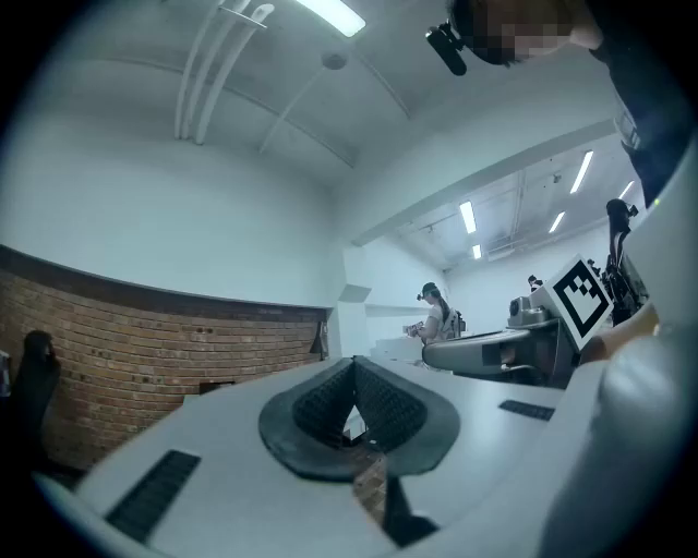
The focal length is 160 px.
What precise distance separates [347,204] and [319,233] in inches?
20.55

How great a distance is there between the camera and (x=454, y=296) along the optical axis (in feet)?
16.29

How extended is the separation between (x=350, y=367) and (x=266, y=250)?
1.43 m

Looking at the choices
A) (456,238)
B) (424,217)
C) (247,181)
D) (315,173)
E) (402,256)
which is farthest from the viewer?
(456,238)

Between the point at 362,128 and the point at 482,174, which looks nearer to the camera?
the point at 482,174

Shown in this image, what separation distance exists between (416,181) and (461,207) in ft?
5.29

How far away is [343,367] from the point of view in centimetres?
9.7

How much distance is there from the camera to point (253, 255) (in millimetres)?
1214

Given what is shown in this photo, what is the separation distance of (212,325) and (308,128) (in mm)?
2096

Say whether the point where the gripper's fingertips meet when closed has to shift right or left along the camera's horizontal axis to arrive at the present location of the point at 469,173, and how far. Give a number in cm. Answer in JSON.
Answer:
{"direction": "right", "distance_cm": 95.1}

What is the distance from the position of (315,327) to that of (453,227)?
3486 mm

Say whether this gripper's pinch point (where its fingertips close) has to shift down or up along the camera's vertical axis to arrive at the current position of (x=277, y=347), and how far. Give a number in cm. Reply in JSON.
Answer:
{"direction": "down", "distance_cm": 54.4}

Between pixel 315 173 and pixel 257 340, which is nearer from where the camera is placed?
pixel 257 340

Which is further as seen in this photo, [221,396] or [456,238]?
[456,238]

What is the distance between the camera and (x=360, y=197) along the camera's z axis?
1790 mm

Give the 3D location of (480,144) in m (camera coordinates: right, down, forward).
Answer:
(1.108, -1.121, 0.946)

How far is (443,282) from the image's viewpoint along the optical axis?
17.479 ft

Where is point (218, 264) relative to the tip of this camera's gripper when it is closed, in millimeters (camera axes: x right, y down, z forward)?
(-944, -140, 890)

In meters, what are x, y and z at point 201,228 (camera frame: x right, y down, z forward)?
(-1.090, -0.354, 0.947)

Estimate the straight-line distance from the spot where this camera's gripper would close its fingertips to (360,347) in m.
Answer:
1.72

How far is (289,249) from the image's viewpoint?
1.49 meters

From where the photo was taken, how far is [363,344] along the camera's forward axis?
171.9cm

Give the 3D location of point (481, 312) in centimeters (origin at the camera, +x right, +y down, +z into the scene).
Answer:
(412.2, 112.5, 429.9)

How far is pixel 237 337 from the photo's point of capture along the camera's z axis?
106.4cm

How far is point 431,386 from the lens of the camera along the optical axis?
61 millimetres

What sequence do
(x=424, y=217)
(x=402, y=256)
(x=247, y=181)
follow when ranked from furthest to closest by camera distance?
1. (x=402, y=256)
2. (x=424, y=217)
3. (x=247, y=181)

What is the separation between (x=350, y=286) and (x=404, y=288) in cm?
168.6
